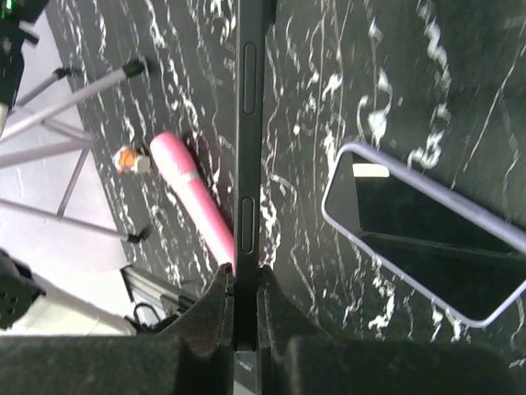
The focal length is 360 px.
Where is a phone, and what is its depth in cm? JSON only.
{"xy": [470, 261], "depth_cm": 23.7}
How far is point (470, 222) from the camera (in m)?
0.226
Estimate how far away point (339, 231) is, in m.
0.325
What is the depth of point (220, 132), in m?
0.406
